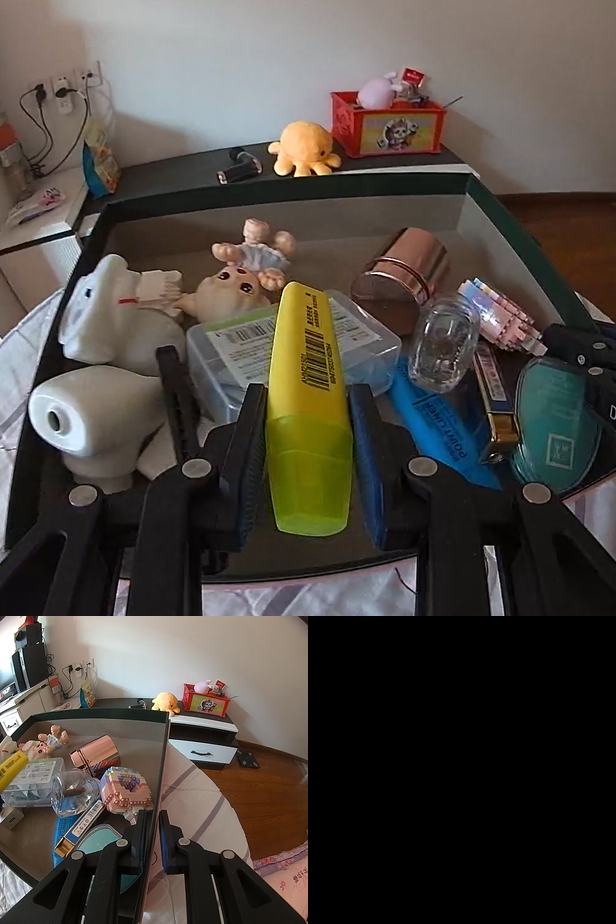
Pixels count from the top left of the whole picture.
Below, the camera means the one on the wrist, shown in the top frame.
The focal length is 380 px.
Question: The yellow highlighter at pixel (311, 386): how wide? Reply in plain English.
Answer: Maybe 24 mm.

